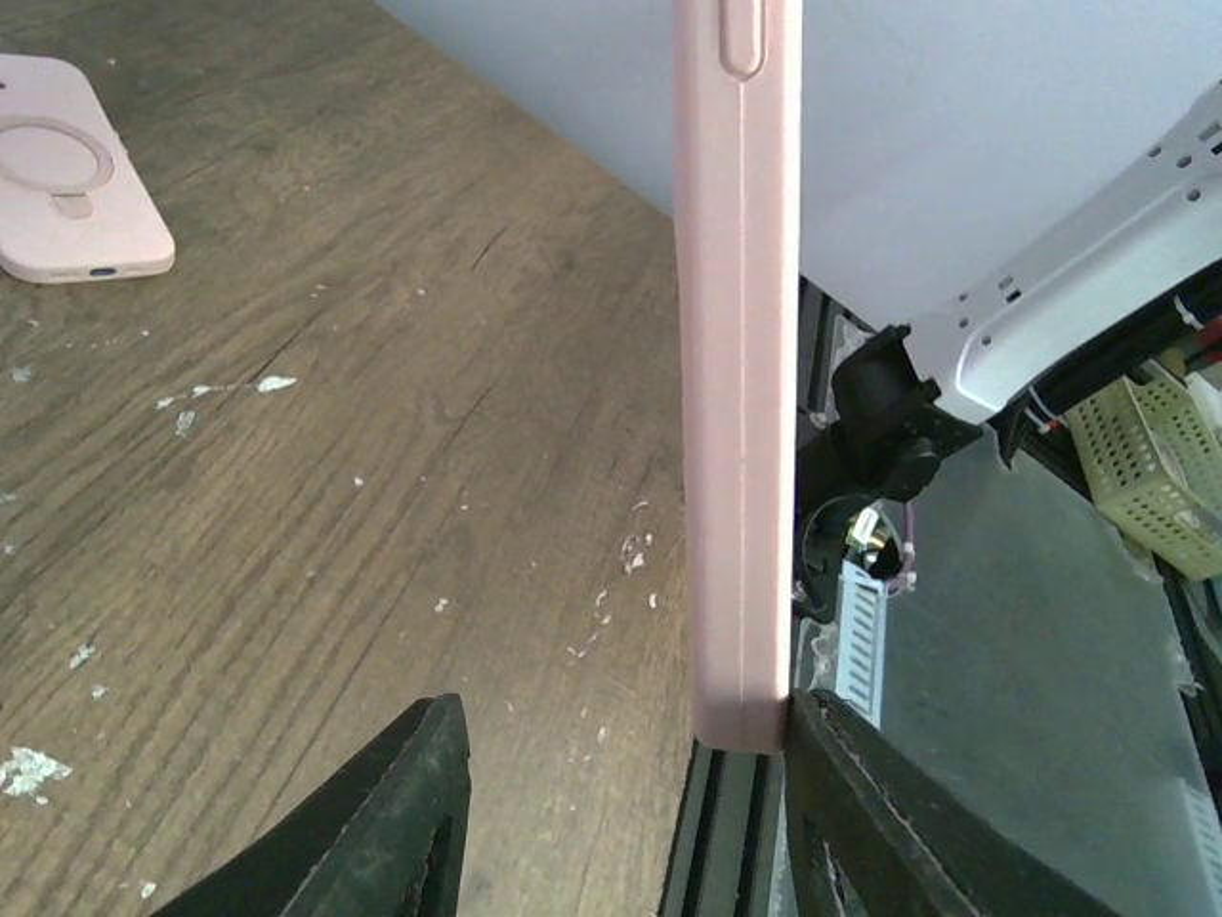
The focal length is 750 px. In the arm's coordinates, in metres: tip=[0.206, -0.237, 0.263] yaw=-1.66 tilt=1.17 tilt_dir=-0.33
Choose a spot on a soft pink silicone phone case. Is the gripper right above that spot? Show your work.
Soft pink silicone phone case: pixel (736, 46)
Going straight down, the gripper lands at: (623, 737)
Error right in the picture ≈ -0.022 m (measured in the arm's xy plane; from this camera angle, the point appears right of the landing spot)
Error up in the picture ≈ 0.043 m
Picture right, in the arm's axes = (cos(yaw), sin(yaw)) = (cos(-1.66), sin(-1.66)) = (-0.089, -0.996)
Picture up, in the arm's axes = (-sin(yaw), cos(yaw)) = (0.996, -0.089)
Move = error right × picture right + error up × picture up = -0.022 × (-0.089, -0.996) + 0.043 × (0.996, -0.089) = (0.045, 0.018) m
Goal = tip + move = (0.206, -0.237) + (0.045, 0.018) = (0.251, -0.219) m
Length of the move = √(0.045² + 0.018²) = 0.048 m
Lined up (within 0.02 m)? 0.048 ≥ 0.02, so no
